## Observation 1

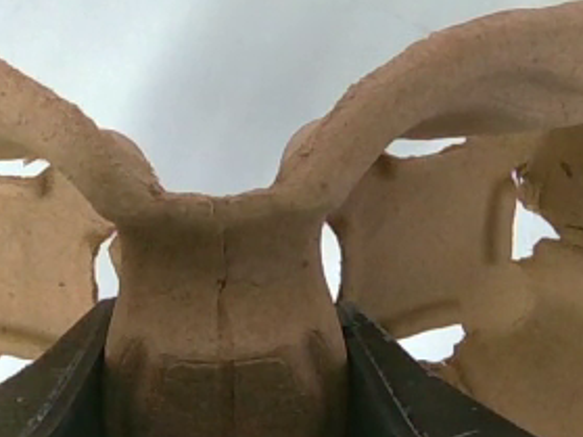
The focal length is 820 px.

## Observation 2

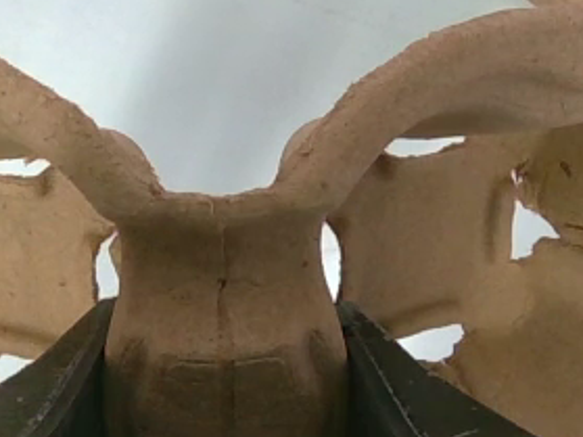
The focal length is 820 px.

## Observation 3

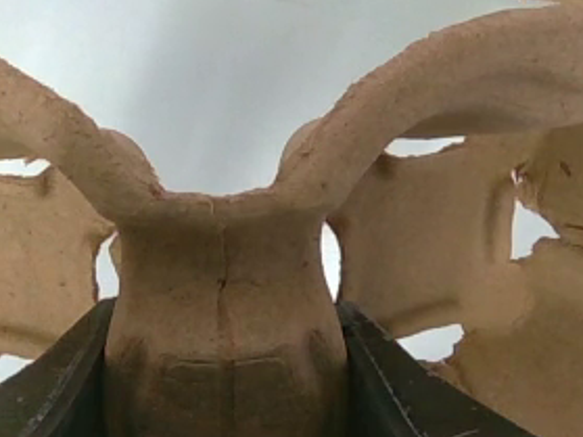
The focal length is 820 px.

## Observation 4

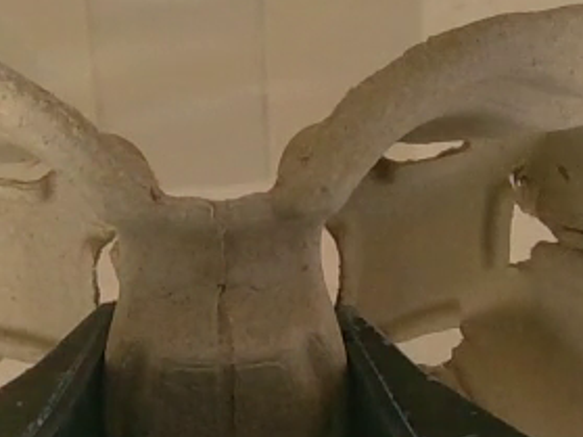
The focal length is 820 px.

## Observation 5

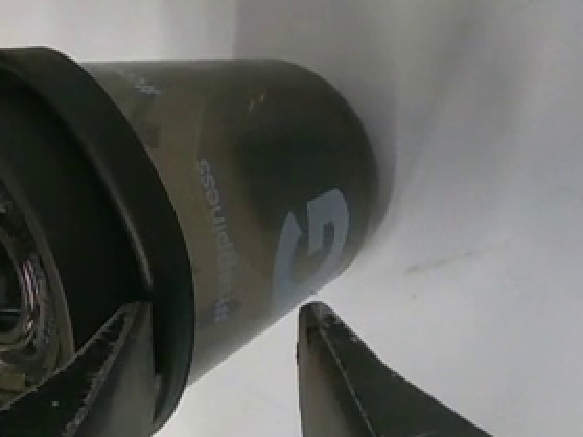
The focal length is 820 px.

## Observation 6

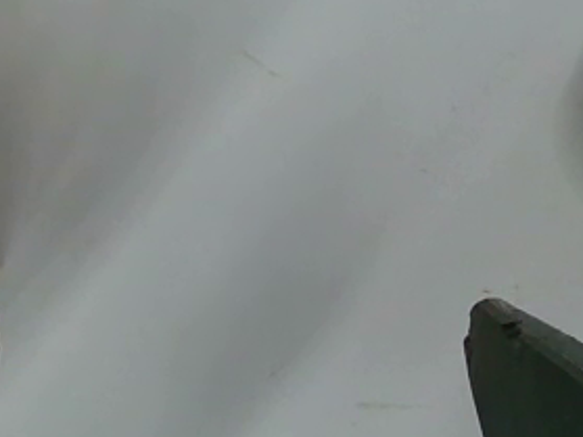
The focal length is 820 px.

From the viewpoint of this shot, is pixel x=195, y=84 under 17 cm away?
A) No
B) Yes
A

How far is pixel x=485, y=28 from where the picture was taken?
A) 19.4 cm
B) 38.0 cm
B

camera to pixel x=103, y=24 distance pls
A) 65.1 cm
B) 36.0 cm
B

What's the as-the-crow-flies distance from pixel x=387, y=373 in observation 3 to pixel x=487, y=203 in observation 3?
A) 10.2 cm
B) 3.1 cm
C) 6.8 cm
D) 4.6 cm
C

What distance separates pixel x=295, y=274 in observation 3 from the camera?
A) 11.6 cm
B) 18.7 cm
A

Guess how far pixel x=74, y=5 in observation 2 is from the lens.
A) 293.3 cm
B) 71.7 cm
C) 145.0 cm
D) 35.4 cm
D

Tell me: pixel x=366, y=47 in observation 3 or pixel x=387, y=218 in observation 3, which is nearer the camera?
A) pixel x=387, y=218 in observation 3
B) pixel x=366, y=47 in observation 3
A

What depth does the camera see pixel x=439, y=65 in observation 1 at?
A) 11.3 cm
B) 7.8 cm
A

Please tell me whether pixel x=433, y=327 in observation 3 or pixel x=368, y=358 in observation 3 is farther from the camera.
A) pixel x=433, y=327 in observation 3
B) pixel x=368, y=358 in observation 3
A

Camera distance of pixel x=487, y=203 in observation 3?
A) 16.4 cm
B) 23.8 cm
A

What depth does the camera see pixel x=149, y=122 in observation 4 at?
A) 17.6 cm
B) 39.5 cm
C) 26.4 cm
C

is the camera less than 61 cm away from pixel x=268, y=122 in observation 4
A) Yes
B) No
A

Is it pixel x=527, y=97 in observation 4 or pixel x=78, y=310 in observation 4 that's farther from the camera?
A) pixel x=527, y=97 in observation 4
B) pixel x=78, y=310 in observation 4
B

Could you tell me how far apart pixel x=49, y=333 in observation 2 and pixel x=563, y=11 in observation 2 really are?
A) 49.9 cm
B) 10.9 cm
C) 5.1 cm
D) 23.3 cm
B

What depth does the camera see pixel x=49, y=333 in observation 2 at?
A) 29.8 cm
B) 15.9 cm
B

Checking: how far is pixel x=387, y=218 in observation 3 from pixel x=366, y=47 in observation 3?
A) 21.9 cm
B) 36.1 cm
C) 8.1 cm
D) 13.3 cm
A

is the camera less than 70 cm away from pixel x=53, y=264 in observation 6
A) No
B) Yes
B

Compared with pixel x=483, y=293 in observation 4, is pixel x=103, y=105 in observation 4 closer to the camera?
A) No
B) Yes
A

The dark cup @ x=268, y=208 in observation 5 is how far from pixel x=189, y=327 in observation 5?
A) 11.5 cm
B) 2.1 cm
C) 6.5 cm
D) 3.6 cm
D

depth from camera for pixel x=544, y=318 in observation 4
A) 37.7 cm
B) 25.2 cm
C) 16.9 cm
C

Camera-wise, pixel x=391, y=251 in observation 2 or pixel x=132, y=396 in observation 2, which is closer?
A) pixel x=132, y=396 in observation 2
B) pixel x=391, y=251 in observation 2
A

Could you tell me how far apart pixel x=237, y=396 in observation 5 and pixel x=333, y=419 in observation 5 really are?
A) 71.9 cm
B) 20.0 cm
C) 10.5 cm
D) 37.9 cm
B

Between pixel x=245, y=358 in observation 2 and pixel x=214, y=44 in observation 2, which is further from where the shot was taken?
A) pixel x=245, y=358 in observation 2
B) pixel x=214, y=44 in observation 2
B

